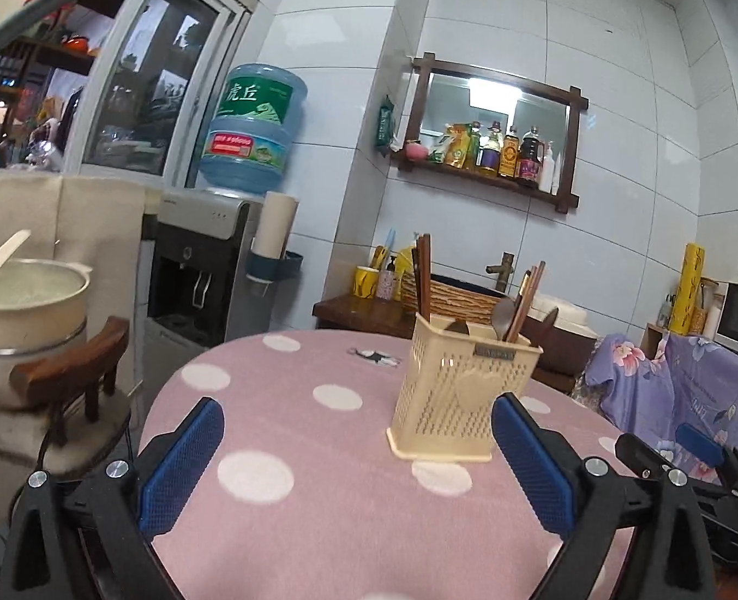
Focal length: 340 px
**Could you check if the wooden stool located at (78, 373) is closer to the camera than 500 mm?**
Yes.

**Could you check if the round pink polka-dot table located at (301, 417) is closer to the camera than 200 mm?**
No.

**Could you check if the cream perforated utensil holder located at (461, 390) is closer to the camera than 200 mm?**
No.

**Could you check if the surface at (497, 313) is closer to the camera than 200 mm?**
No.

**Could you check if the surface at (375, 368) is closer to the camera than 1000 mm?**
Yes.

